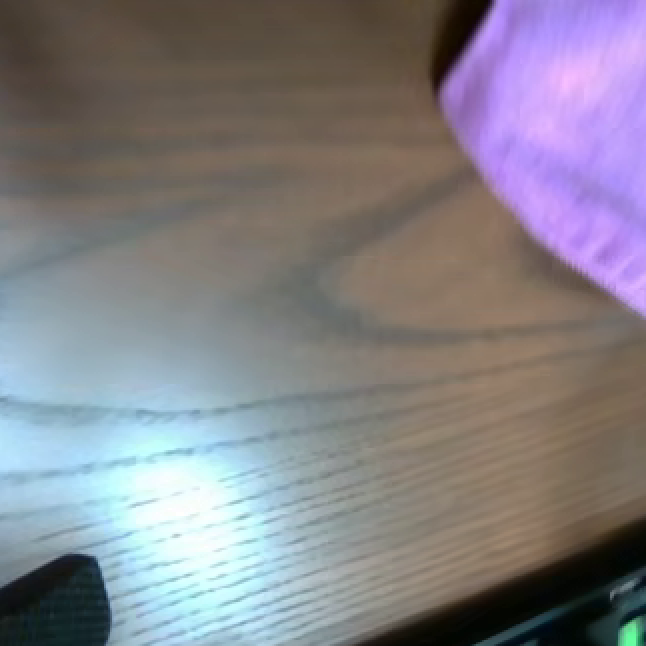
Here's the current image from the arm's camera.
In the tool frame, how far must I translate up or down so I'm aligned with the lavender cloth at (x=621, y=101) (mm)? 54 mm up
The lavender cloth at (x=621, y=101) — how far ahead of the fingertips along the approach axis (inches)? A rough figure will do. Roughly 7 in
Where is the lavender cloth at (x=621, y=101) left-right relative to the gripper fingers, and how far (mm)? 81 mm right
